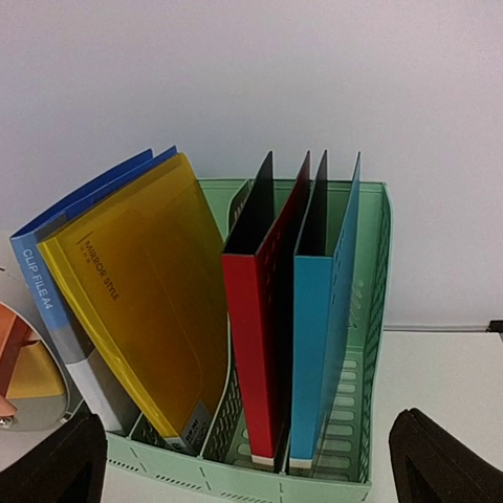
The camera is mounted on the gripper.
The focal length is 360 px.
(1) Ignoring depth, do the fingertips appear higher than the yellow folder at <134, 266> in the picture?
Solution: No.
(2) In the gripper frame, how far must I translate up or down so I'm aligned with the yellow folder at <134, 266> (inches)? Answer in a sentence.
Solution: The gripper's vertical error to the yellow folder at <134, 266>, expressed in its own frame, is 2 in down.
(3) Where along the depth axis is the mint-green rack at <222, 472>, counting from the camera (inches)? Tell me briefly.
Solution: Depth: 12 in.
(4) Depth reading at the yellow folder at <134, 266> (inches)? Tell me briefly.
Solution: Approximately 12 in.
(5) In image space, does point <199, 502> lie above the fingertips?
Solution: No.
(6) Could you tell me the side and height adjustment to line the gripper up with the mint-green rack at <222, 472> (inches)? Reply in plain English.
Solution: 1 in left and 9 in down to line up with the mint-green rack at <222, 472>.
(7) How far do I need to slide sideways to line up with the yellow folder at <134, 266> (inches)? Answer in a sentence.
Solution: My estimate is 4 in left.
